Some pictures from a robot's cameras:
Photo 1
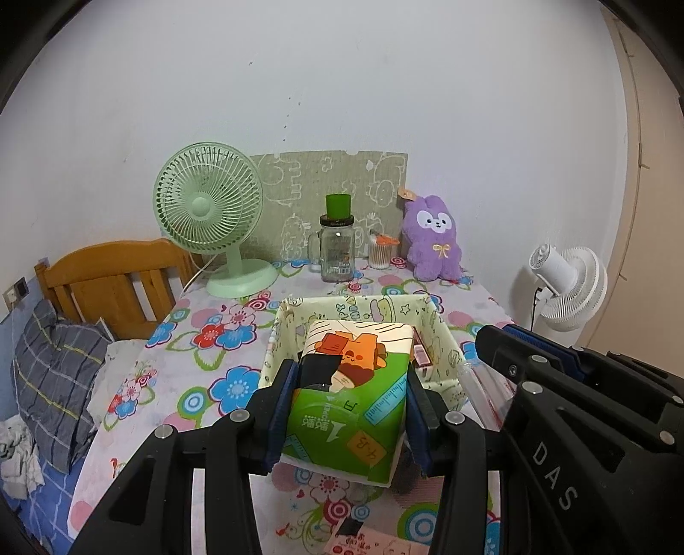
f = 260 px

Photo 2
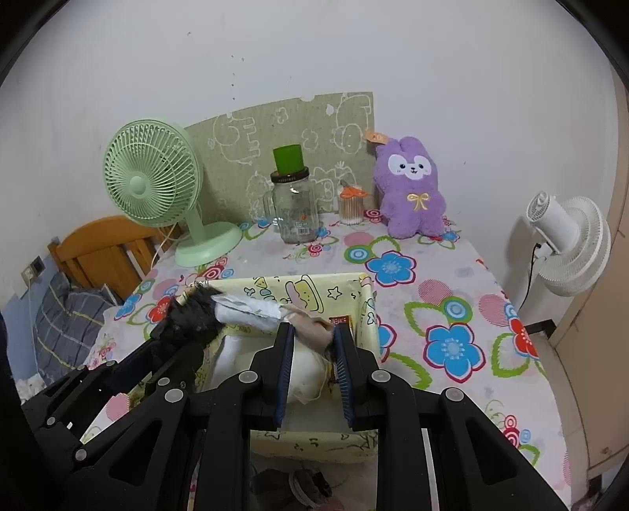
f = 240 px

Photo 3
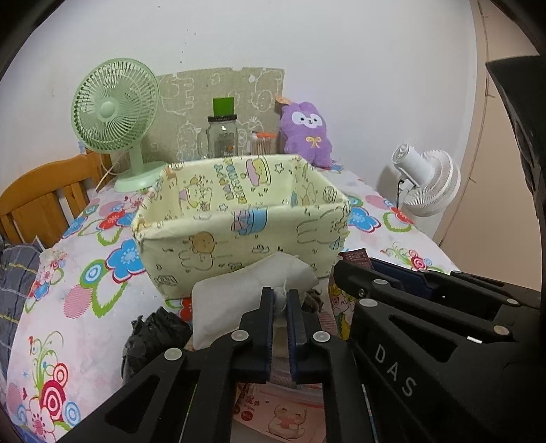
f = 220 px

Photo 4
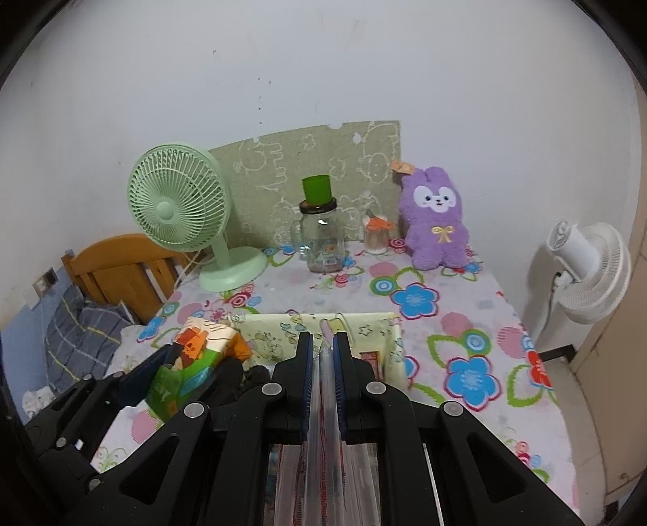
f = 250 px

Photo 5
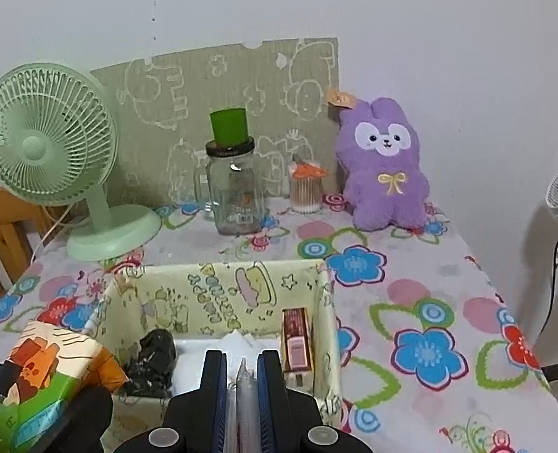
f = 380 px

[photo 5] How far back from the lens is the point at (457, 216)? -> 0.715 metres
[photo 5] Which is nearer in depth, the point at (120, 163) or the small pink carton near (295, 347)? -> the small pink carton near (295, 347)
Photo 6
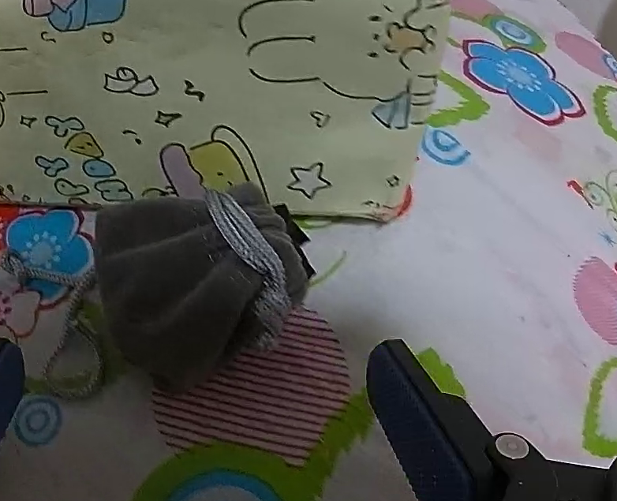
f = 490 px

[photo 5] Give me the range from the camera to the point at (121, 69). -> 0.585 metres
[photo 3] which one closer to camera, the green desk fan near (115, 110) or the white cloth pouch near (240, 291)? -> the white cloth pouch
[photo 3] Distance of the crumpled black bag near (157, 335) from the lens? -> 0.134 metres
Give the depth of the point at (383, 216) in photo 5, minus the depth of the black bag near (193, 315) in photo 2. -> 0.403 metres
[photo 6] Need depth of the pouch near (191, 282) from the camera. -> 0.119 metres
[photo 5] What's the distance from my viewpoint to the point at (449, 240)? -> 0.525 metres
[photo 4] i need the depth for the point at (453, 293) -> 0.387 metres
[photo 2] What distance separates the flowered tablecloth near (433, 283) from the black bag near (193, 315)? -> 0.318 metres
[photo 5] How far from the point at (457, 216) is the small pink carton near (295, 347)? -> 0.565 metres
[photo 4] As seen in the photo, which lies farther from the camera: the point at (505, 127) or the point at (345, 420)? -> the point at (505, 127)
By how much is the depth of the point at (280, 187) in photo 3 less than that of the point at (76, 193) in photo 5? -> 0.169 metres
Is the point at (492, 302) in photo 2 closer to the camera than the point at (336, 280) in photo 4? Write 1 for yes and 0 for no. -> 1
